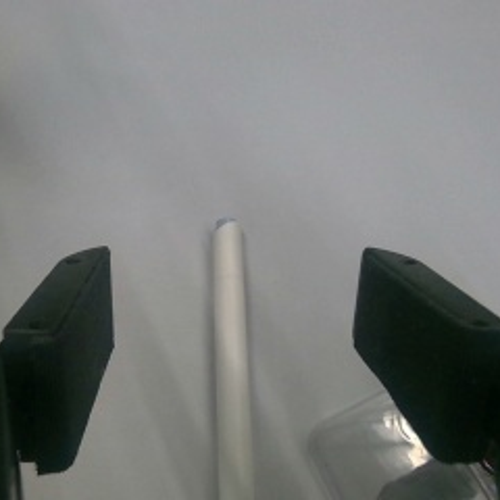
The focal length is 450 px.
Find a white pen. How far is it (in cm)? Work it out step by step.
Pixel: (228, 355)
Edges: (213, 360), (248, 359)
Apparent size = √((248 − 213)² + (360 − 359)²) = 35 px
Actual size ≈ 1.4 cm
Depth = focal length × actual size ÷ apparent size = 450 × 1.4 ÷ 35 = 18.0 cm
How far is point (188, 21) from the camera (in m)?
0.27
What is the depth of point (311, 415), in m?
0.18
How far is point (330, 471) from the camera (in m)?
0.17
